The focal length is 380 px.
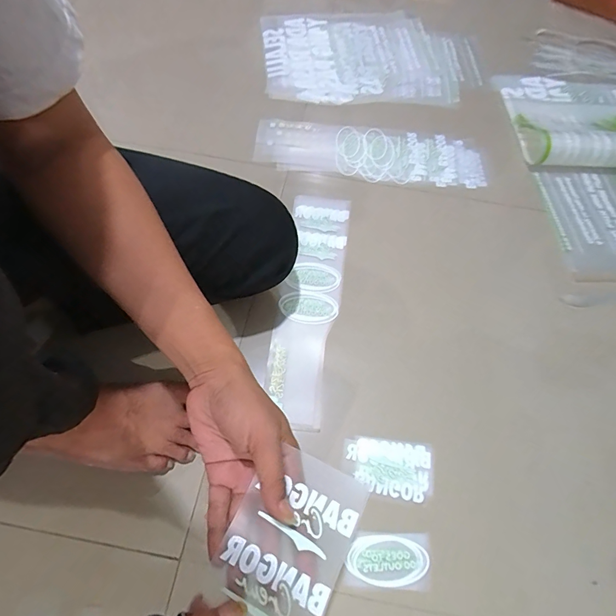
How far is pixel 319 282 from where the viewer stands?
0.580 m

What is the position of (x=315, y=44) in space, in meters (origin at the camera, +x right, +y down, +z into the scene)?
(0.018, -0.584, 0.840)

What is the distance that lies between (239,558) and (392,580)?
21.5 centimetres

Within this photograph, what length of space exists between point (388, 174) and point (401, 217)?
0.108 m

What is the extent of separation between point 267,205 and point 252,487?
0.319 m

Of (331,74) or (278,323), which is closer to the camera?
(278,323)

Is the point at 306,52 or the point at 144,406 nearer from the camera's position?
the point at 144,406

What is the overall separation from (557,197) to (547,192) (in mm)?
26

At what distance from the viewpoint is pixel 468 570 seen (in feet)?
1.384

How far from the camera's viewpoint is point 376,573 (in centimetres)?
41.3

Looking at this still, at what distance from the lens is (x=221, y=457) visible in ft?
1.085

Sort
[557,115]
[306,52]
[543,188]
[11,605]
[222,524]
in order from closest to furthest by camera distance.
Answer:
[222,524] < [11,605] < [543,188] < [557,115] < [306,52]

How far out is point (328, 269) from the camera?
59.2 centimetres

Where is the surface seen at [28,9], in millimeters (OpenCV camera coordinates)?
(-172, -183, 233)

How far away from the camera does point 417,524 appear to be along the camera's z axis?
440 mm

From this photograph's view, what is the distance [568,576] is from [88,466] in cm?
56.1

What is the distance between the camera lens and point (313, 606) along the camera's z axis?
277 millimetres

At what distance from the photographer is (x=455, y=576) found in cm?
41.8

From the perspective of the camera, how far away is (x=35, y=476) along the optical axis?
44.3cm

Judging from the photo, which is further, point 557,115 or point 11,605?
point 557,115

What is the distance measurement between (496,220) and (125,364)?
625 millimetres

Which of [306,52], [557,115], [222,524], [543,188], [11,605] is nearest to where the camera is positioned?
[222,524]

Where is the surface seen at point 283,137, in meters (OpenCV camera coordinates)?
(-0.047, -0.320, 0.711)
